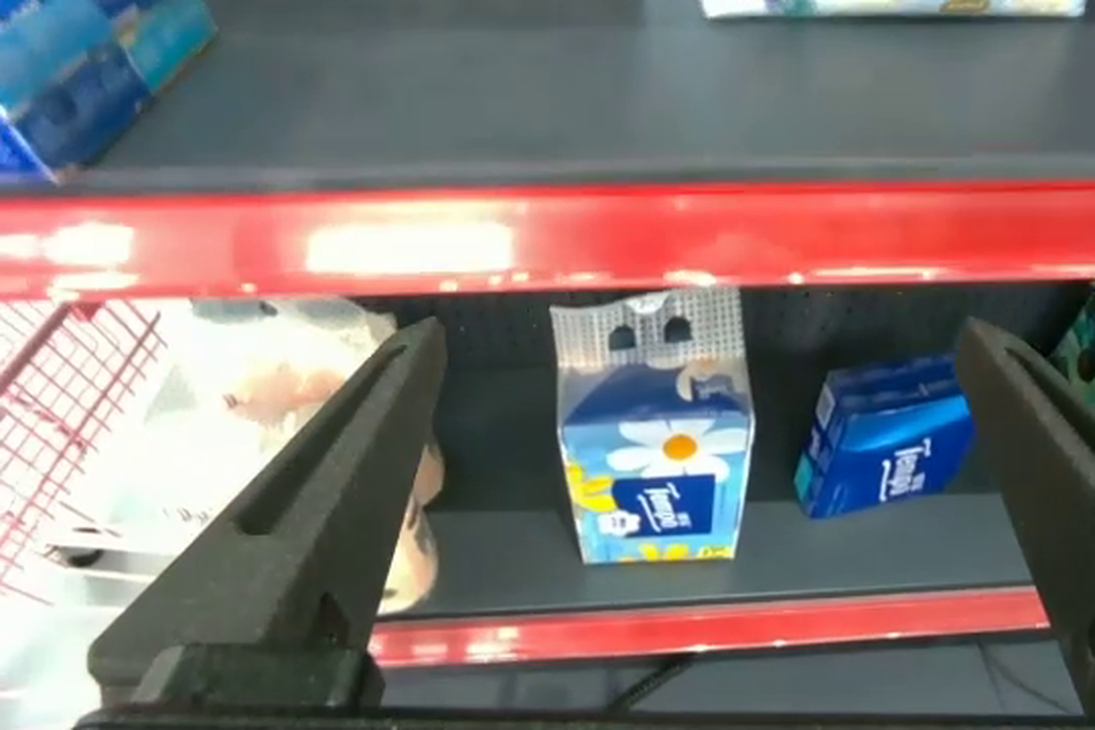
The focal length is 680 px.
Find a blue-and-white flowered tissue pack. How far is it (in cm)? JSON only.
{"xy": [651, 436], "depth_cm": 45.9}
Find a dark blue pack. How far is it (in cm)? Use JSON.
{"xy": [891, 436], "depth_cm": 54.1}
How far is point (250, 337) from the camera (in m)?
0.52
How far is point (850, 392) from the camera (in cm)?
52.7
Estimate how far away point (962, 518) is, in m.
0.63
